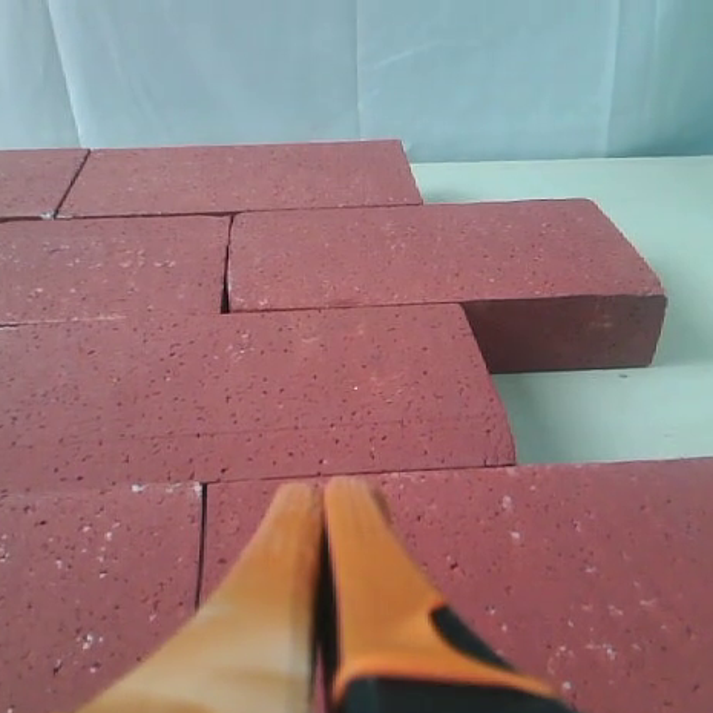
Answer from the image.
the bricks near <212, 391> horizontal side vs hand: left
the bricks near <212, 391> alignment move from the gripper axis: left: 0.05 metres; down: 0.07 metres
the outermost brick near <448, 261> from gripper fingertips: 0.32 metres
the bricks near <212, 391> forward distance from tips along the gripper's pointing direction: 0.21 metres
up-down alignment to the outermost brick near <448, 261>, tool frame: down: 0.04 metres
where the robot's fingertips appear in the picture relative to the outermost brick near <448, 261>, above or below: below
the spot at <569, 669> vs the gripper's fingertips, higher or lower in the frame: lower
